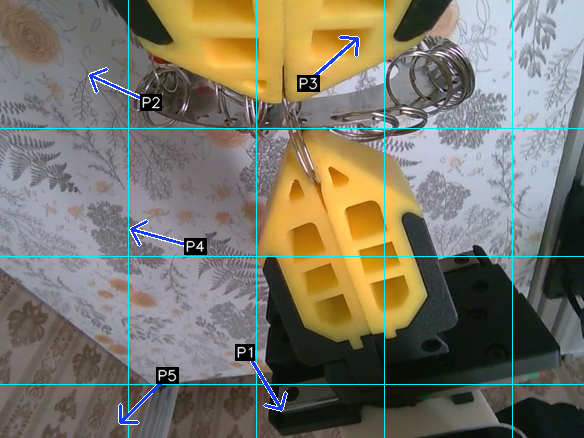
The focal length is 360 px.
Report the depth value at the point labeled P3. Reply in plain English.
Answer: Maybe 2.8 in.
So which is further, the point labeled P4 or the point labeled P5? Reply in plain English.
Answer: My answer is the point labeled P5.
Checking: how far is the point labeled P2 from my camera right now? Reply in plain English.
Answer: The point labeled P2 sits about 12.1 in away.
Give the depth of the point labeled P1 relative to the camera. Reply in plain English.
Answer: The camera is 5.4 in from the point labeled P1.
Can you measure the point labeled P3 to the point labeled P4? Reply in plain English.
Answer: roughly 16.6 in
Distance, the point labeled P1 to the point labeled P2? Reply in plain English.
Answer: My estimate is 12.3 in.
